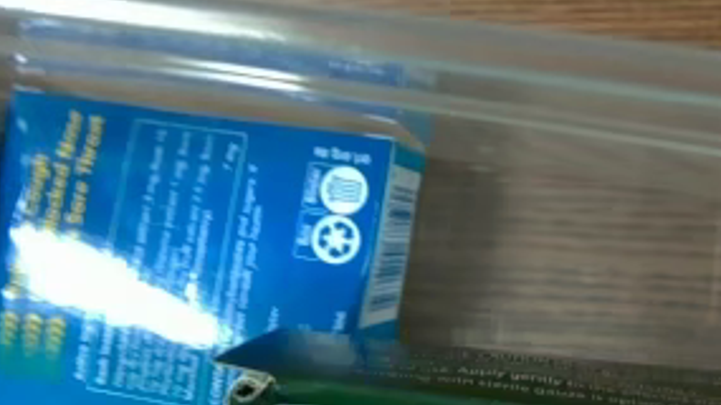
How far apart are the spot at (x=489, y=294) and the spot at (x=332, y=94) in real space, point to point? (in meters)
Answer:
0.06 meters.
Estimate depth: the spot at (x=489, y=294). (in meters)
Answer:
0.19 meters.
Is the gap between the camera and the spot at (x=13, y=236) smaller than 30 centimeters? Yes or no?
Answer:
Yes.
